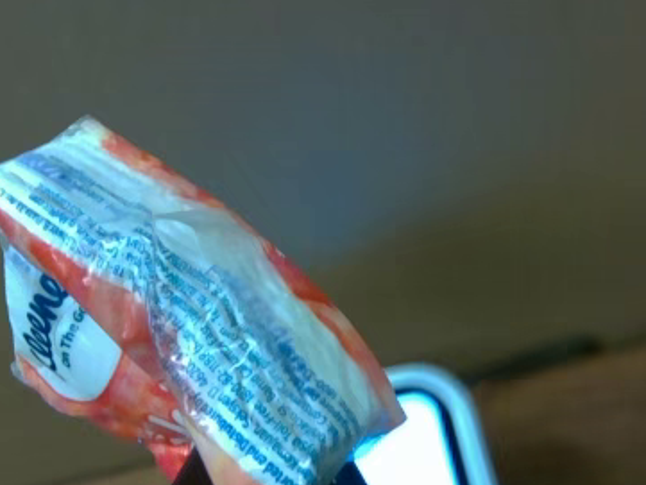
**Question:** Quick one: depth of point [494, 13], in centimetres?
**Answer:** 20.6 cm

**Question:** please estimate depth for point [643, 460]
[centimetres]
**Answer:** 28.5 cm

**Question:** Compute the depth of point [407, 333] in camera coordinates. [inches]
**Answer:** 12.0 in

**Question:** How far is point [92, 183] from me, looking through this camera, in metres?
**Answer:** 0.086 m

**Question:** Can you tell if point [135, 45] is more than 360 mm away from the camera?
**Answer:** no

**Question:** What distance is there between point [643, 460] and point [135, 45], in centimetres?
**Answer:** 29.0 cm

